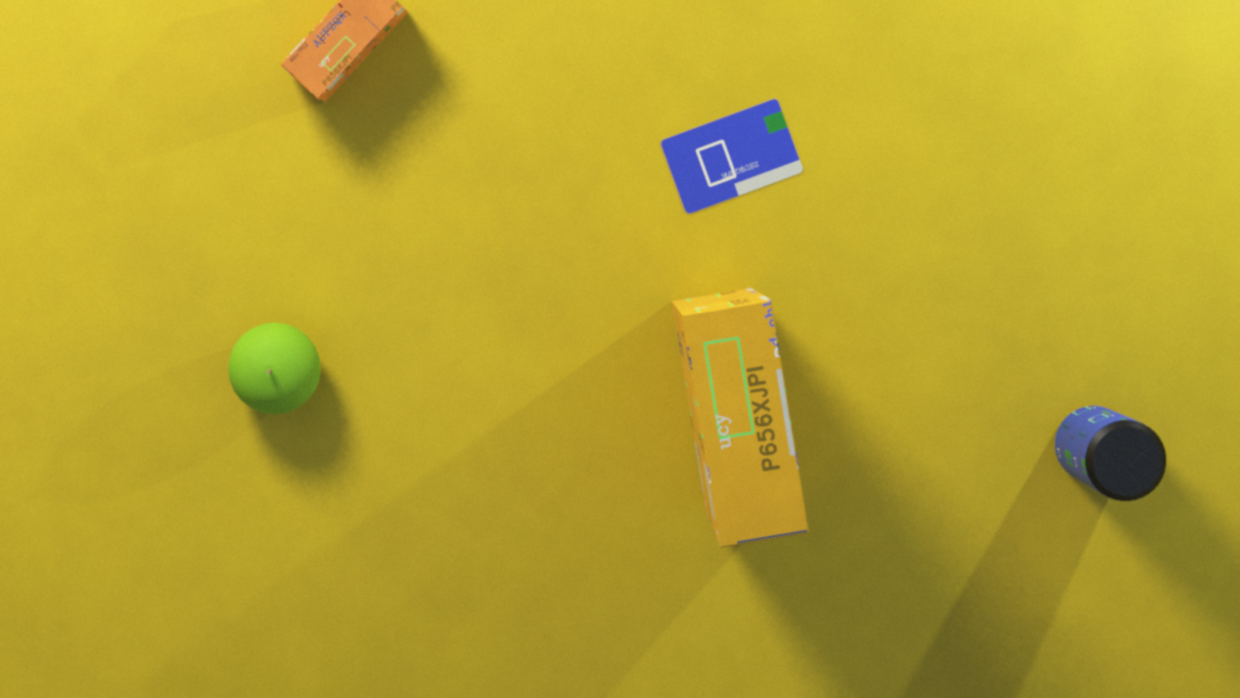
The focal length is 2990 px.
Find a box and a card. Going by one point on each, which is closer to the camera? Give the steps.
Box: at (740, 417), depth ≈ 184.6 cm
Card: at (731, 156), depth ≈ 205.6 cm
Depths: 184.6 < 205.6
Answer: box
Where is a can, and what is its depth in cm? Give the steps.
Position in the image: (1110, 453)
Edge pixels: (1092, 488), (1128, 417)
Span in pixels = sqrt((1128 - 1092)^2 + (488 - 417)^2) = 80 px
Physical span ≈ 5.1 cm
Depth = focal length * physical span / span in pixels = 2990 * 5.1 / 80 = 190.6 cm
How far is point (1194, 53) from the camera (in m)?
2.057
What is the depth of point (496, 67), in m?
2.051
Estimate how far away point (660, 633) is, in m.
2.074
